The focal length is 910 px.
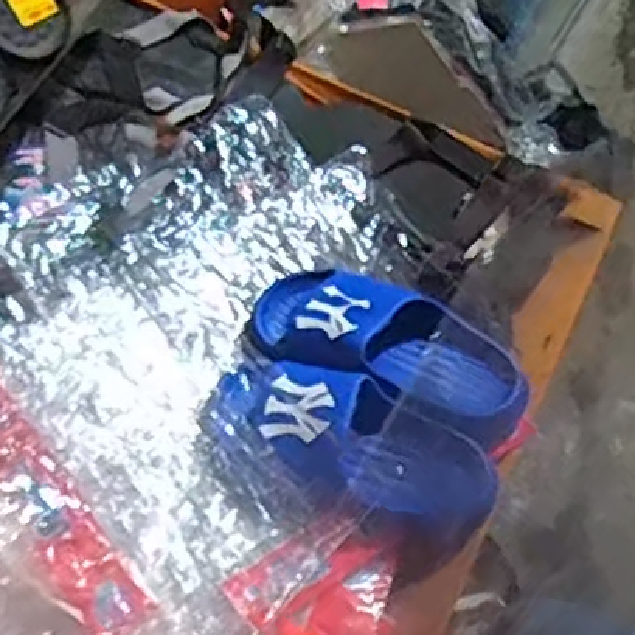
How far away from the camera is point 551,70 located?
141.9 cm

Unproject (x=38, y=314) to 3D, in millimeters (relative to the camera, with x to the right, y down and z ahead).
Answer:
(-213, -2, 721)

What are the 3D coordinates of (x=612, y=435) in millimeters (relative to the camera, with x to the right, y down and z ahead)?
(502, 201, 1510)

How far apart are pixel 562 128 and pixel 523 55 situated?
0.422ft

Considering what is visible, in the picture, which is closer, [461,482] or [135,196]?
[461,482]

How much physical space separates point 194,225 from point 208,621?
334mm

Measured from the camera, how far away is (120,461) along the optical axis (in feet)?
2.190

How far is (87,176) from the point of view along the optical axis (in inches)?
31.65

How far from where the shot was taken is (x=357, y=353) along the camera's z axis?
686 mm

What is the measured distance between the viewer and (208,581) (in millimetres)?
638

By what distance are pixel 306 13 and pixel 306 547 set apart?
2.581ft

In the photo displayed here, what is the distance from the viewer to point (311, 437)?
2.148 ft

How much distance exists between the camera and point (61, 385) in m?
0.688

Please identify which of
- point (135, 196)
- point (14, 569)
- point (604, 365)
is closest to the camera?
point (14, 569)

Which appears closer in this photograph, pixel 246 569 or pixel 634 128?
pixel 246 569

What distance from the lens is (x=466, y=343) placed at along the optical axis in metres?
0.716

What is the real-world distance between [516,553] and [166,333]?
0.902m

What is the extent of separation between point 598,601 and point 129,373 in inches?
39.67

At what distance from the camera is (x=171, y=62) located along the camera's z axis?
88.3 centimetres

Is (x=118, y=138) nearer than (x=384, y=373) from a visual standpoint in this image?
No

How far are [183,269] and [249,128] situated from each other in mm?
152

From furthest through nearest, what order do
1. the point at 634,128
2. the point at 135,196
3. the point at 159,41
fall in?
the point at 634,128, the point at 159,41, the point at 135,196

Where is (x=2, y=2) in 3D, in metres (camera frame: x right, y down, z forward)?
(-0.246, -0.247, 0.748)
